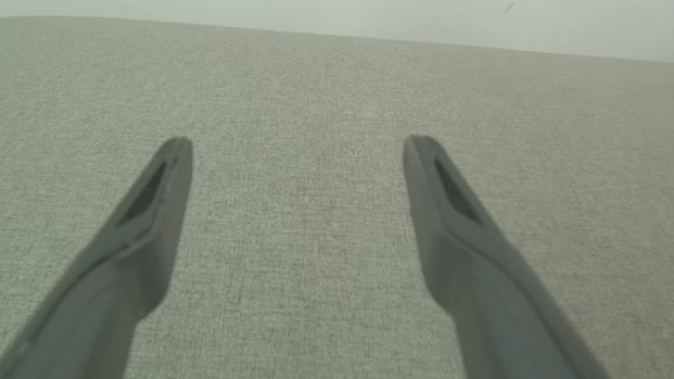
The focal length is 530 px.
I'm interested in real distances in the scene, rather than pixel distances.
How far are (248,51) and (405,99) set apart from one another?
0.470 ft

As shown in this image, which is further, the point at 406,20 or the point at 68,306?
the point at 406,20

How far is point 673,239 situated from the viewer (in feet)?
0.97

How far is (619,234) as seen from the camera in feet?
0.96

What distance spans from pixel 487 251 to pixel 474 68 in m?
0.39

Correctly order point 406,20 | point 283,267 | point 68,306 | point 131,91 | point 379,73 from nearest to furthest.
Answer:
point 68,306 < point 283,267 < point 131,91 < point 379,73 < point 406,20

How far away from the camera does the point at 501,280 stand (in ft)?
0.25

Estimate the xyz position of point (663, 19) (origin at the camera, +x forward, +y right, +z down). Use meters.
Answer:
(0.697, 0.426, -0.223)

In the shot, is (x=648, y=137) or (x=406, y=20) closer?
(x=648, y=137)

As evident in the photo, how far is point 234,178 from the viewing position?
288mm

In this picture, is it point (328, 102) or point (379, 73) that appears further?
point (379, 73)

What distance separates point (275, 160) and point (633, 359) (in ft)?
0.64

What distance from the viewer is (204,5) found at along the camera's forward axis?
0.64 meters

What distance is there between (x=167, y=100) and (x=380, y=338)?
0.21 meters

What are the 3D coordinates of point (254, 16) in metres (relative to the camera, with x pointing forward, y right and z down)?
(0.653, -0.105, -0.221)

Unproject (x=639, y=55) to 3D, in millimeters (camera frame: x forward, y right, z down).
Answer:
(723, 406, -180)

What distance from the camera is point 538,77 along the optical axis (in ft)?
1.48

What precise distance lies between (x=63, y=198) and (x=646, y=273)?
29.5 cm

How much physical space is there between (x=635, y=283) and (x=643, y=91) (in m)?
0.25

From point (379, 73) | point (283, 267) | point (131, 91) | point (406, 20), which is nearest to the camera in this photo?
point (283, 267)

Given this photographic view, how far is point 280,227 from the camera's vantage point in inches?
10.42

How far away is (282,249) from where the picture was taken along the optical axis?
0.26 meters

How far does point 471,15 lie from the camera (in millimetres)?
677
